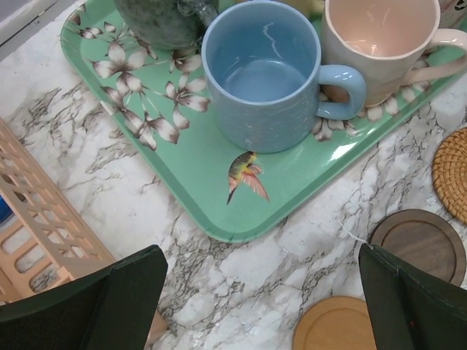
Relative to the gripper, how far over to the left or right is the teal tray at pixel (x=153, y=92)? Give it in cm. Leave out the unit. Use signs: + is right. -11.8
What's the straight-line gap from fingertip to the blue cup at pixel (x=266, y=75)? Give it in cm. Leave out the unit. 23.7
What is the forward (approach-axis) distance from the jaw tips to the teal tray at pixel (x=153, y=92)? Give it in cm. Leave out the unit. 23.1
